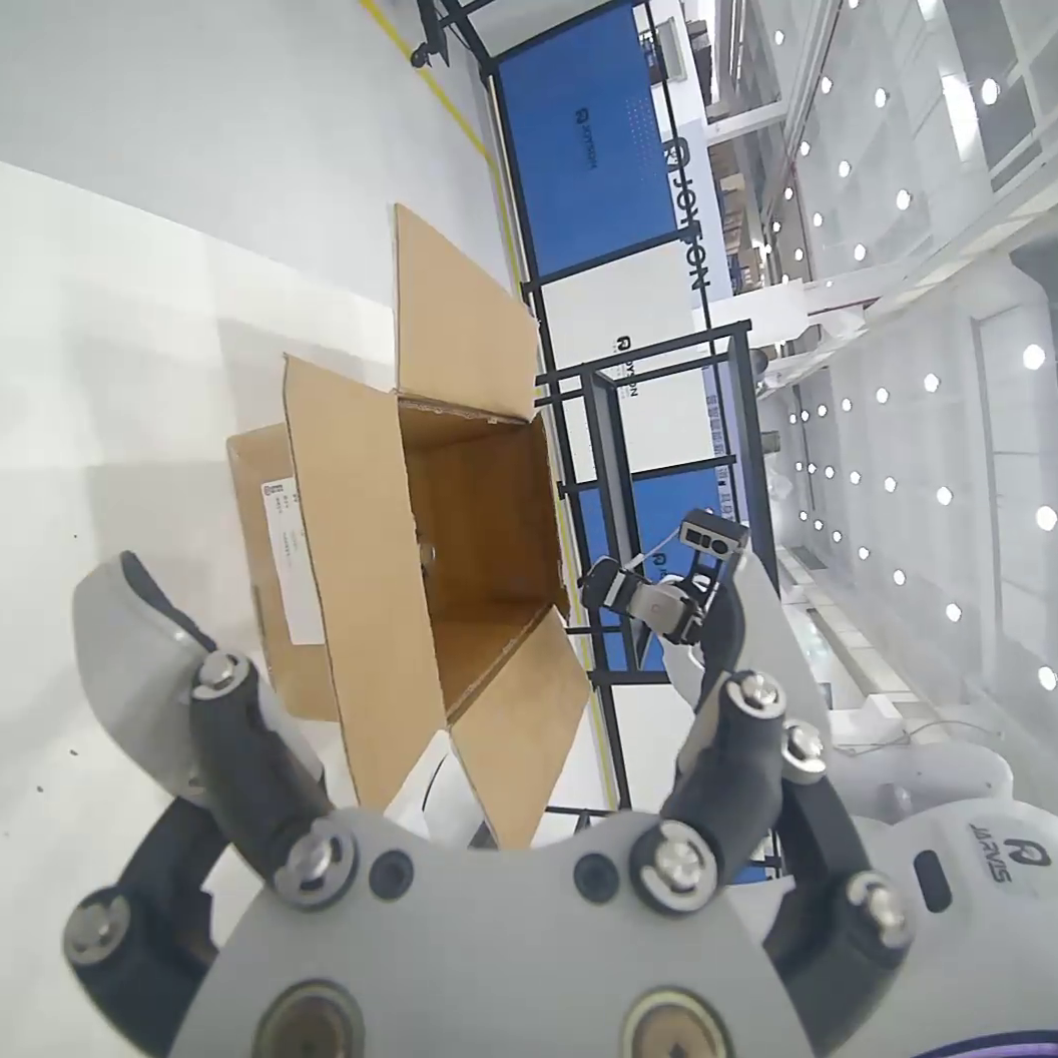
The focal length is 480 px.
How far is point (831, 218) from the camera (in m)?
4.376
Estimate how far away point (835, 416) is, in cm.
563.0
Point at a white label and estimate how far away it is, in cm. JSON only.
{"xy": [300, 600], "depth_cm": 36.6}
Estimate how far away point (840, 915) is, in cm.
6.1
